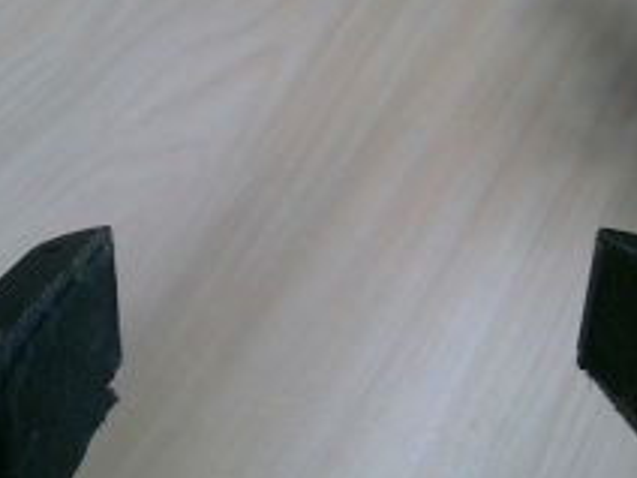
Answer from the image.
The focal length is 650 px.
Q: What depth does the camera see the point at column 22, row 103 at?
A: 231 millimetres
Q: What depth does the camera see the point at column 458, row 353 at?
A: 245 millimetres
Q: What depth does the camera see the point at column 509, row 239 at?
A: 269 millimetres
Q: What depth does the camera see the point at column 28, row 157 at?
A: 225 millimetres
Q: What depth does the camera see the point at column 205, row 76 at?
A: 257 millimetres
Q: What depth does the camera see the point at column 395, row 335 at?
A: 240 millimetres
